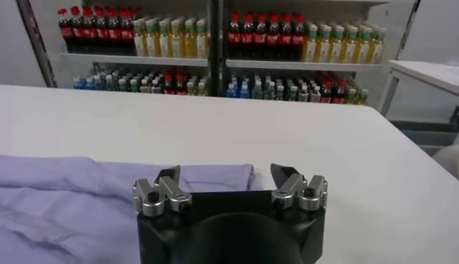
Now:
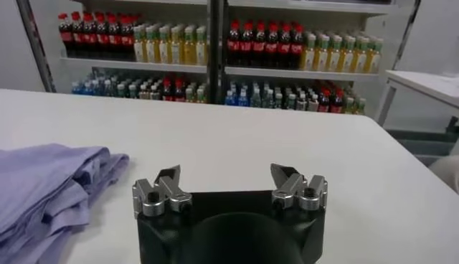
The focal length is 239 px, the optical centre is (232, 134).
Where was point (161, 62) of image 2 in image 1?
[161, 56]
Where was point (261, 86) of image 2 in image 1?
[262, 78]
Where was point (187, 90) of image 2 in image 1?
[188, 84]
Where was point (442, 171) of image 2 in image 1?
[445, 161]
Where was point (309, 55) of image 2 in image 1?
[311, 46]
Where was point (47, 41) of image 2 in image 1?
[47, 36]
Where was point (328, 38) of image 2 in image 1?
[330, 28]
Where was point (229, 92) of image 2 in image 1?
[230, 85]
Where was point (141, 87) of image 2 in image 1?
[142, 81]
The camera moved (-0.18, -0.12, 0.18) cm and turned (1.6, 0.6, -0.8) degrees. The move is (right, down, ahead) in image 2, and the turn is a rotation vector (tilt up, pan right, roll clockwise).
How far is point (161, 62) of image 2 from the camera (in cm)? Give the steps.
Match in image 1: (161, 56)
Lens distortion: small
Corrected for the turn = (161, 56) rotated by (-1.6, -0.6, 0.8) degrees = (160, 62)
Disparity in x = 160 - 161 = -1 px, too small to triangulate
Depth by eye ≈ 140.3 cm
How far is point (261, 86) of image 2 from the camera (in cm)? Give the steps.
Match in image 1: (262, 78)
Lens distortion: small
Corrected for the turn = (262, 78) rotated by (-1.6, -0.6, 0.8) degrees = (260, 85)
Disparity in x = 260 - 261 = -1 px, too small to triangulate
Depth by eye ≈ 159.4 cm
